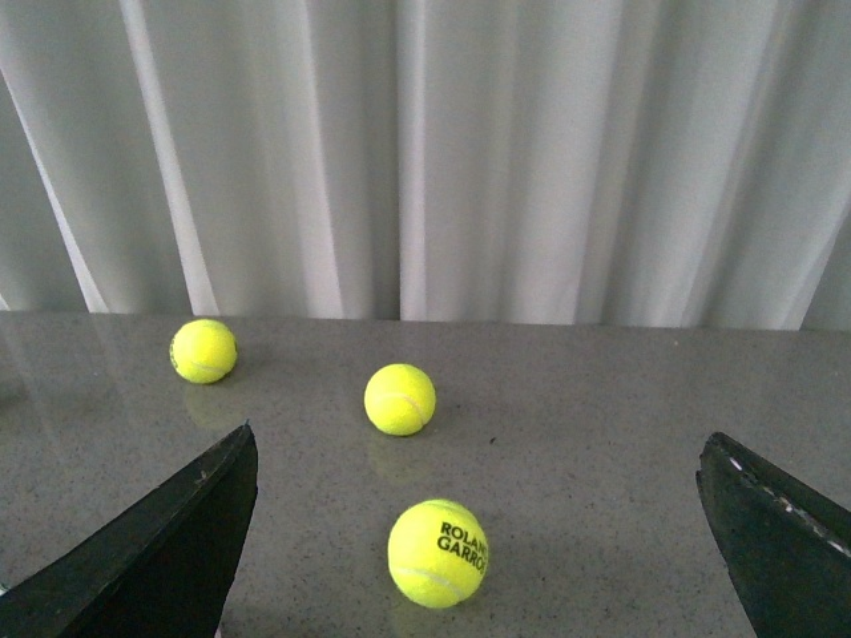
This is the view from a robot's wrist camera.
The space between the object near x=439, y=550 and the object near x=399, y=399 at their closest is 13 cm.
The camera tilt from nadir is 61 deg.
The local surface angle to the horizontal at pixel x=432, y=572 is 61 deg.
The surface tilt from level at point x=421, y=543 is 36 deg.
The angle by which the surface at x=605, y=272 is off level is 88 deg.
